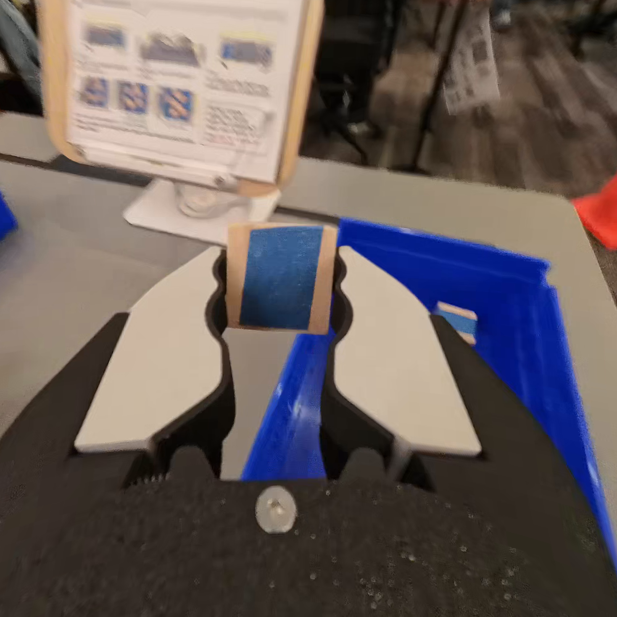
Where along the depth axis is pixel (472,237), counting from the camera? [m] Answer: 0.524
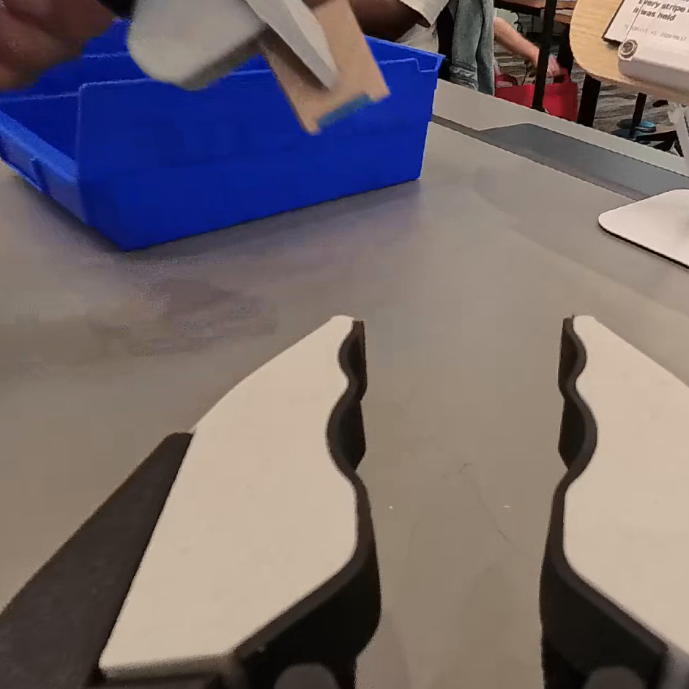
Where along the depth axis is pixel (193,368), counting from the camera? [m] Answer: 0.310
